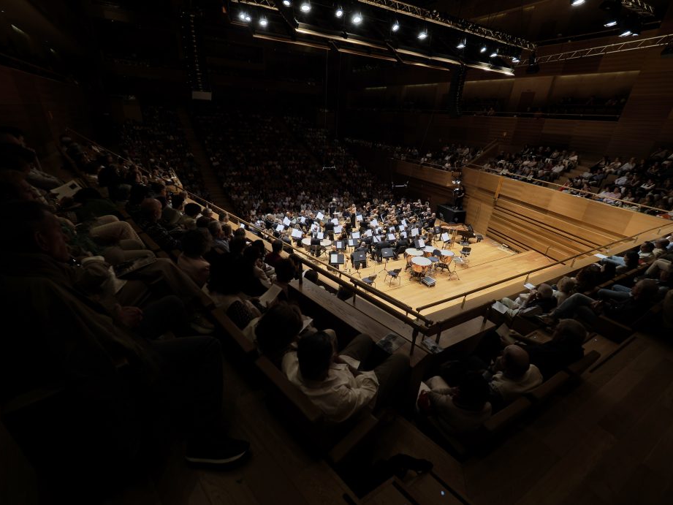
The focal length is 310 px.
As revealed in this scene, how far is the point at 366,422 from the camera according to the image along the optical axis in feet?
5.69

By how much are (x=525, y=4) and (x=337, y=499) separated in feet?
54.0

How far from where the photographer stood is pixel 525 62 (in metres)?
12.4

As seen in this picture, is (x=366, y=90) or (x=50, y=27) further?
(x=366, y=90)

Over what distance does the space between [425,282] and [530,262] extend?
4.22 metres

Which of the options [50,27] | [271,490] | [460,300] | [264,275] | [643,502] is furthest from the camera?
[50,27]

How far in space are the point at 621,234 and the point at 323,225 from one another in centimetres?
824

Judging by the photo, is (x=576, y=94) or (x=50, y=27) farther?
(x=576, y=94)

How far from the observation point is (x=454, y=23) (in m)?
7.59

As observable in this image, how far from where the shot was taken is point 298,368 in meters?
1.69

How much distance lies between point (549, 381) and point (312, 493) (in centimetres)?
193

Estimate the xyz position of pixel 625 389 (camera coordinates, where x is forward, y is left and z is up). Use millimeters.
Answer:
(2688, -2490, -1187)

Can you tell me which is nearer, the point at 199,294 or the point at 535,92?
the point at 199,294

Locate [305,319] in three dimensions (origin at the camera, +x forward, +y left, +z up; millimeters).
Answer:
(2247, 225, -485)

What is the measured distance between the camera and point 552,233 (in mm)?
10215

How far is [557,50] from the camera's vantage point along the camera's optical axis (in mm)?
11304

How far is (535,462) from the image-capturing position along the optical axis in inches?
81.3

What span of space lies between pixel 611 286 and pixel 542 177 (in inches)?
309

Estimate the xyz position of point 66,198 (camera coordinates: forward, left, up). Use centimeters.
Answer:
(344, 295, 59)

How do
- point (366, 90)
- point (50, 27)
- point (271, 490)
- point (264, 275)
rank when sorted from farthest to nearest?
point (366, 90) → point (50, 27) → point (264, 275) → point (271, 490)

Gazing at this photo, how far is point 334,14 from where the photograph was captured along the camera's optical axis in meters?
6.97

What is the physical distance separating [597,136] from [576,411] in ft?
38.4

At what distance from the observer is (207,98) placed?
6596 mm
